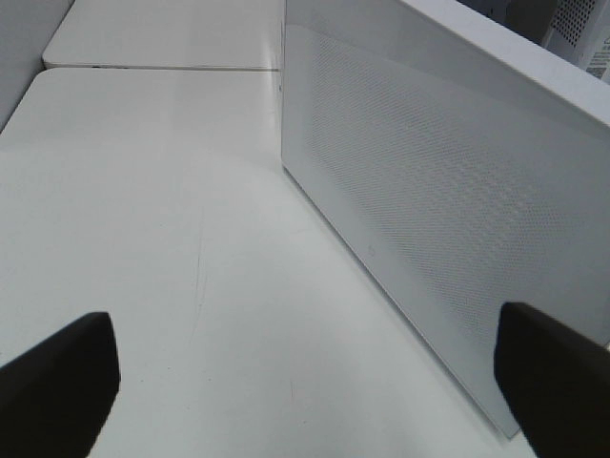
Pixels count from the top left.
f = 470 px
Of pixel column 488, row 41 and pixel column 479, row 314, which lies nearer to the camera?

Pixel column 488, row 41

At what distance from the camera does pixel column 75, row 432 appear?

Approx. 10.0 cm

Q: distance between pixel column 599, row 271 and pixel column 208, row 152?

Approx. 43.3 cm

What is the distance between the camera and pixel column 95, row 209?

Approx. 49.8 cm

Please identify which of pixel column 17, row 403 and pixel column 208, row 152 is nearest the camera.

Pixel column 17, row 403

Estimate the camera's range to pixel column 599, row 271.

Approx. 23.7 cm

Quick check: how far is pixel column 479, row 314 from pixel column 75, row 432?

Approx. 28.7 cm

